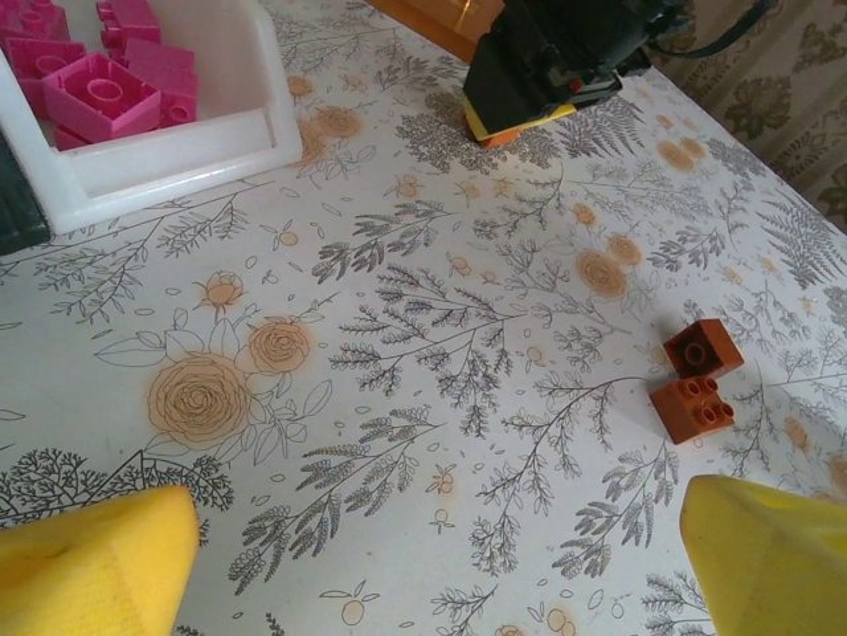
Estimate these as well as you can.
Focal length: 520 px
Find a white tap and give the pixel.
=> This photo doesn't show any white tap.
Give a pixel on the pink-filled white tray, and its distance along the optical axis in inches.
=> x=172, y=146, 8.8 inches
